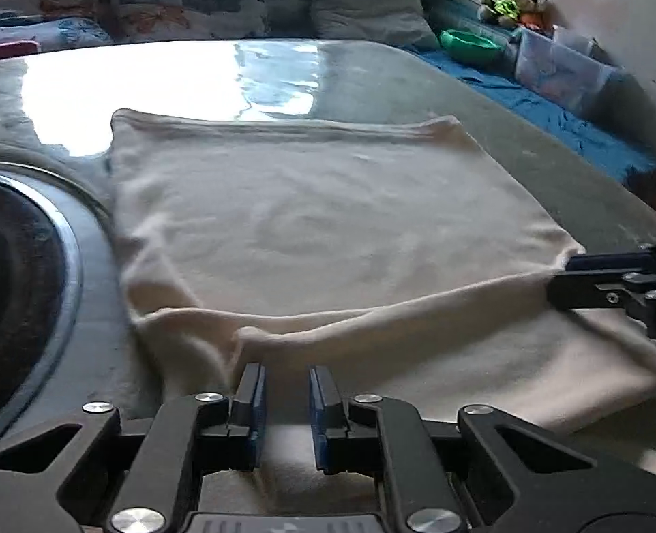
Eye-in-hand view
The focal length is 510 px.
Quick one: depth of the spot at <95, 386> (cm)? Leave out the unit.
18.1
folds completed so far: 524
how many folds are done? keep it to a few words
524 folds
Report the depth value at the spot at <11, 54>. Use cm. Leave out the unit.
110.1
Between the spot at <361, 303> and the cream garment at <318, 218>, what's closest to the camera?
spot at <361, 303>
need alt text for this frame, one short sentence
A black robot gripper reaches over a beige cloth on a grey surface.
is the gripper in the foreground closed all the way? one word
No
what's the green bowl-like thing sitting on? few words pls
A blue sheet or cover
Kindly provide the distance between the spot at <361, 303> and the cream garment at <318, 218>. Use cm. Leave out the unit.
7.1
